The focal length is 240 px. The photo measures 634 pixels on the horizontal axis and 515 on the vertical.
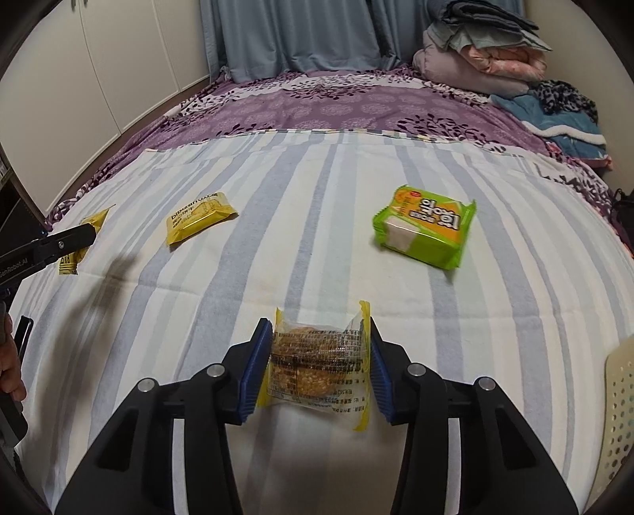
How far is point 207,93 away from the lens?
98.4 centimetres

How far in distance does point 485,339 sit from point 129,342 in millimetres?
264

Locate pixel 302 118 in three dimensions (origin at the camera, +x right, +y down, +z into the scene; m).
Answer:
(-0.038, -0.387, 0.579)

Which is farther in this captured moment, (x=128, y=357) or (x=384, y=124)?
(x=384, y=124)

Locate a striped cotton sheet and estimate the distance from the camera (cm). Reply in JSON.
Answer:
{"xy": [317, 238], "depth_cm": 19.7}

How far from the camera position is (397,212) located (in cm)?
17.1

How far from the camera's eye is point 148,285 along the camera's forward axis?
0.184 m

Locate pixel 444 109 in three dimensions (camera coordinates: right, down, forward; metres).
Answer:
(0.420, -0.496, 0.602)

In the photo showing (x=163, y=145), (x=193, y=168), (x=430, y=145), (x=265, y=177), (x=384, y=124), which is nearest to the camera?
(x=265, y=177)

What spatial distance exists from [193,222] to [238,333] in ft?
0.419

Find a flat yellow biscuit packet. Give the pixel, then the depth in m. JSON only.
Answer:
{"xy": [200, 222], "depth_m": 0.217}

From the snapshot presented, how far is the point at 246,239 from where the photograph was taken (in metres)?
0.205

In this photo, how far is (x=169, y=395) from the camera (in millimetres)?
65

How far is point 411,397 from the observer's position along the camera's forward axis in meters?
0.066

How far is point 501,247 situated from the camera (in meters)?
0.168

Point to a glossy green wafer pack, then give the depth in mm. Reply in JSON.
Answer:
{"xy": [424, 232], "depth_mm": 155}

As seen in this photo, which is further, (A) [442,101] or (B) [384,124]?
(A) [442,101]

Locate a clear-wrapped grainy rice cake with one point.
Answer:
(317,365)

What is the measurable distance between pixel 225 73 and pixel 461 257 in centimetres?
157.7

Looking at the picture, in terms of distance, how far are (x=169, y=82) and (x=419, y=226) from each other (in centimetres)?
129.6

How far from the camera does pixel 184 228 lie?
0.692ft
